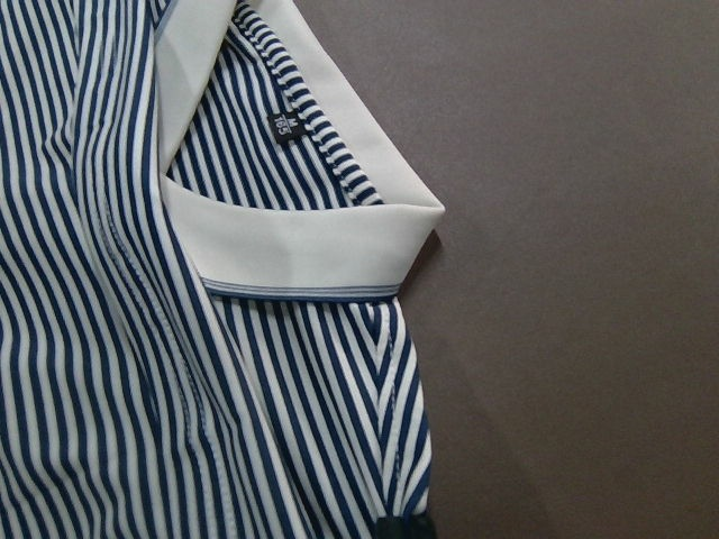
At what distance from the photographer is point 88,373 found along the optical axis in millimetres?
200

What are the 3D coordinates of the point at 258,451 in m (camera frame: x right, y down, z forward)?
(-0.034, 0.062, 0.174)

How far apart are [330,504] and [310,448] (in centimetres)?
1.9

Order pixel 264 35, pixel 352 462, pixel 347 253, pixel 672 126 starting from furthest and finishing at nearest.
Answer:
pixel 264 35 → pixel 672 126 → pixel 347 253 → pixel 352 462

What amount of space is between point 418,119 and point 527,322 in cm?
10.3

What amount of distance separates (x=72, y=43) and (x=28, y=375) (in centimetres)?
16.9

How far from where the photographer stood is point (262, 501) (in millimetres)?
171

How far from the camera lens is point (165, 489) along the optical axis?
0.18m

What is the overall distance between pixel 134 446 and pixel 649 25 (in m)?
0.29

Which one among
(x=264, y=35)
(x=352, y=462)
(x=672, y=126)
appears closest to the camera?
(x=352, y=462)

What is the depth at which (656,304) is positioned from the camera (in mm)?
199

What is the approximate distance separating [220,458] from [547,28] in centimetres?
23.9

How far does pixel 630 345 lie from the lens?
0.19 meters

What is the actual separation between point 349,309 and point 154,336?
75mm

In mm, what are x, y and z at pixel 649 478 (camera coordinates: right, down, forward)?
(99, 72, 177)

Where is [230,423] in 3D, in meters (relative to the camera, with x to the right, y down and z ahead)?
(-0.045, 0.054, 0.180)

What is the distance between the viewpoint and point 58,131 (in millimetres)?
239

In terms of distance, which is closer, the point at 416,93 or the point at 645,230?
the point at 645,230

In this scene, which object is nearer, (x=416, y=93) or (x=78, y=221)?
(x=78, y=221)

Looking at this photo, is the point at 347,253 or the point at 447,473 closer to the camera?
the point at 447,473

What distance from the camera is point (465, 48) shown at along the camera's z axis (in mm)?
249

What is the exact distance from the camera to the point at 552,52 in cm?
24.5

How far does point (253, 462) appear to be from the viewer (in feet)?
0.57
